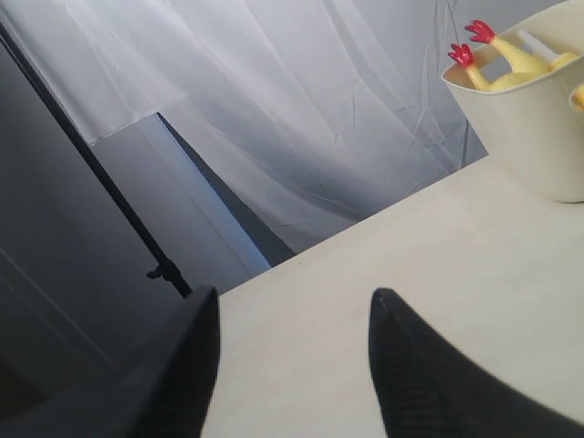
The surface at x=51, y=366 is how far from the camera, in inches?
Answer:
51.0 inches
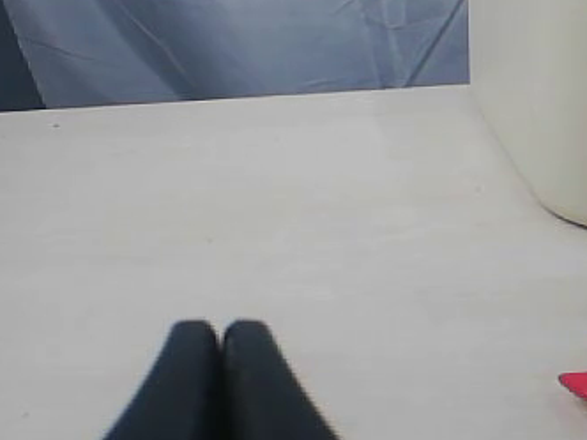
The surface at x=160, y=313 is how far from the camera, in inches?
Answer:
18.8 inches
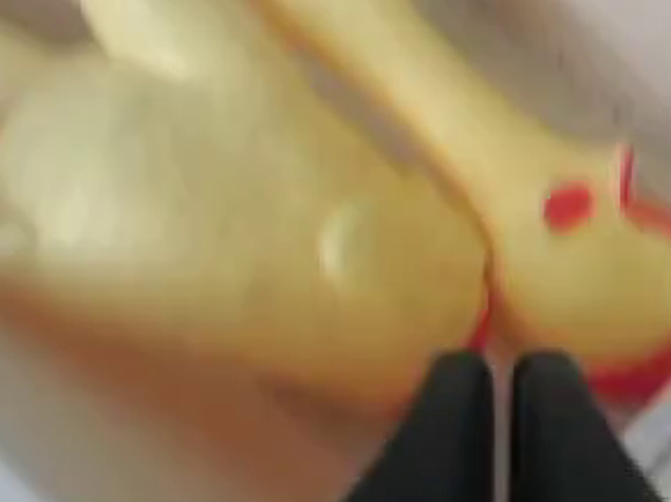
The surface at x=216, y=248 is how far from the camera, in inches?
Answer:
10.1 inches
